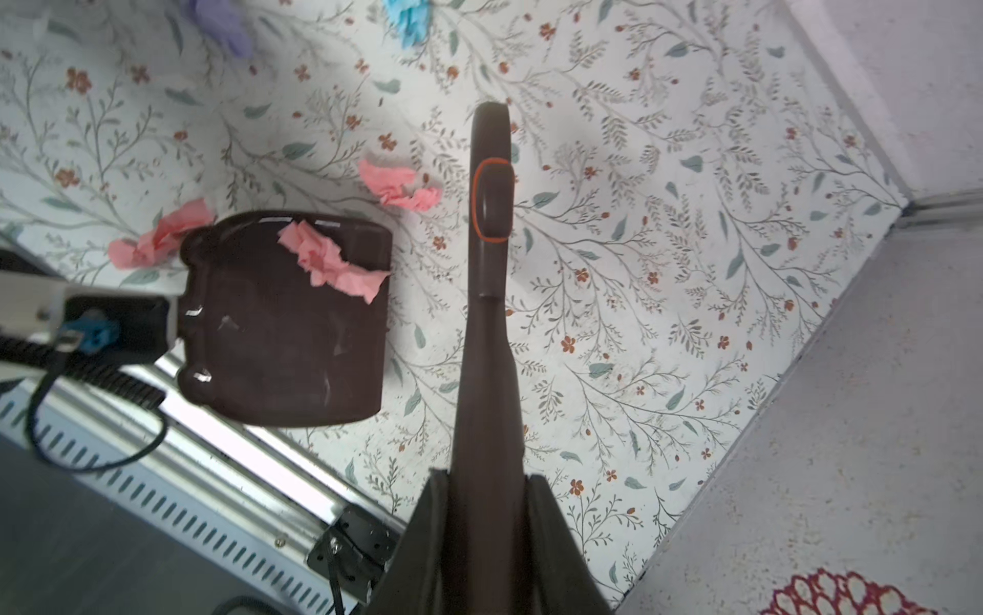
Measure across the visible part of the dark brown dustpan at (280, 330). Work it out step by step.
Real span ≈ 16.1 cm
Edge pixels: (275, 426), (288, 211)
Span in pixels = √((288 - 275)² + (426 - 211)²) = 215 px
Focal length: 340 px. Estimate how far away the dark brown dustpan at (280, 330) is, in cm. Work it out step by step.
Distance from the camera = focal length · real span / span in pixels = 340 · 16.1 / 215 = 25.5 cm
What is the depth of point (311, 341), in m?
0.278
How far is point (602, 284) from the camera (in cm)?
39.7
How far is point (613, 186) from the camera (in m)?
0.390
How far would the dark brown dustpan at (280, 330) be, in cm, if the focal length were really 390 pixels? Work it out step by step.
Distance from the camera = focal length · real span / span in pixels = 390 · 16.1 / 215 = 29.2 cm
